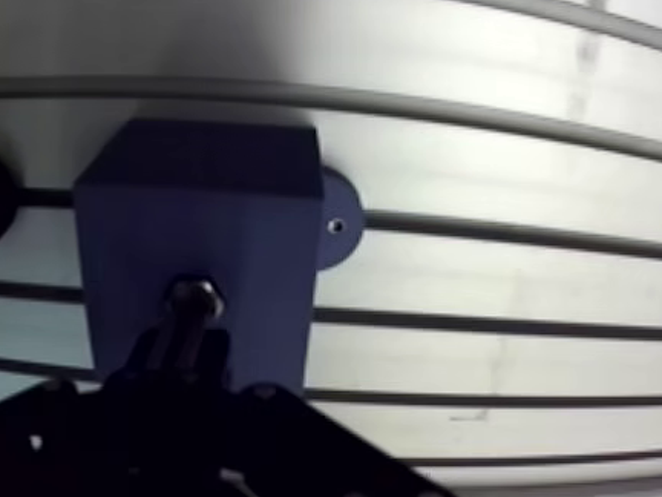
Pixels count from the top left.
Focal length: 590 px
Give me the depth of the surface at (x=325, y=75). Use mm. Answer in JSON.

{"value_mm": 218}

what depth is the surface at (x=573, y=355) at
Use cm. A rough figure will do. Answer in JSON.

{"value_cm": 29}

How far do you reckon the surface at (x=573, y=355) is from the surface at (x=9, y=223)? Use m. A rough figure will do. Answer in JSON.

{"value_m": 0.29}

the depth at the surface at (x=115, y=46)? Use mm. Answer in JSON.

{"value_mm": 207}

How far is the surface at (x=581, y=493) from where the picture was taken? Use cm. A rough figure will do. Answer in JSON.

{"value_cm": 34}

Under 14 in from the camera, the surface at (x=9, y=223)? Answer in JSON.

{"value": true}

